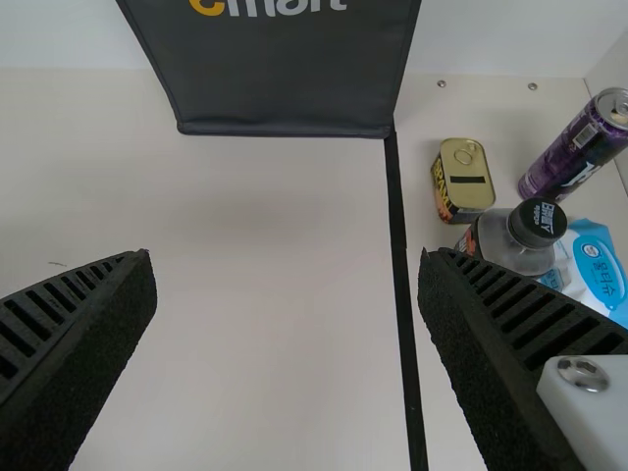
Is the surface at (596,261) at a shallower depth than the surface at (552,206)?
(1) Yes (2) No
2
Out of the surface at (254,90) and the surface at (431,90), which is closer in?
(1) the surface at (431,90) (2) the surface at (254,90)
2
Please report the distance between the lens and the surface at (129,41).
(1) 560mm (2) 391mm
1
